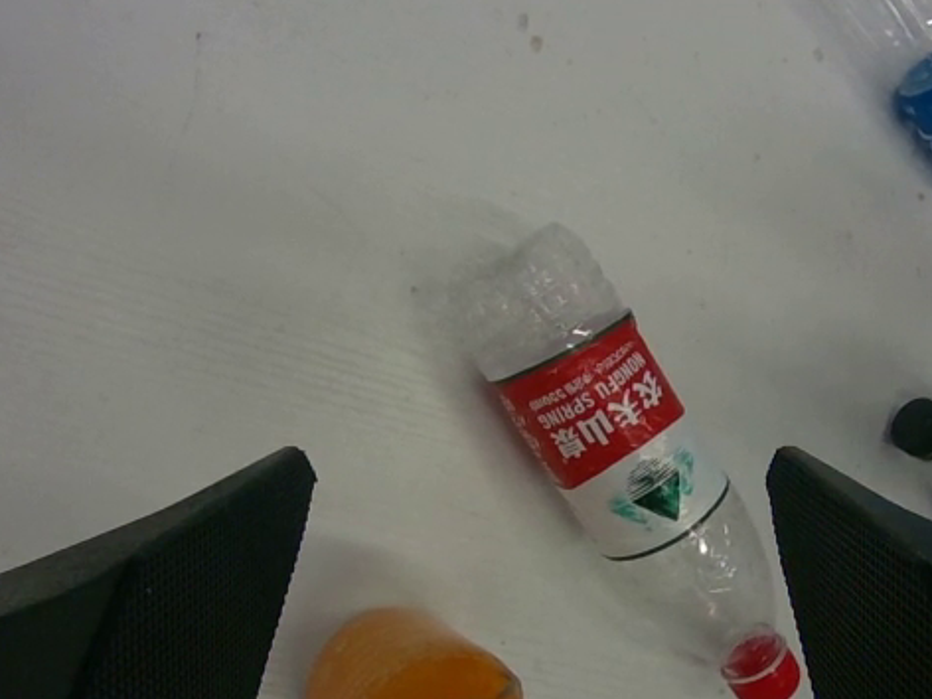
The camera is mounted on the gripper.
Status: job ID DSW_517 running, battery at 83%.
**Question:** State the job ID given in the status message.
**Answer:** The job ID is DSW_517.

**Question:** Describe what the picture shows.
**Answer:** A clear plastic Nongfu Spring bottle with a red and white label lies on a pale surface between two dark gripper fingers, with an orange object and parts of other items at the edges.

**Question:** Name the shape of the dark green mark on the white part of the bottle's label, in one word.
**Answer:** Triangle

**Question:** Need the left-right offset of the red cap at (761, 672) wrt the fingertips. Answer in cm. Leave out the unit. Positive means right.
**Answer:** +9.1

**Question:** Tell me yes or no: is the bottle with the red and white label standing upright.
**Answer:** No, it is lying on its side.

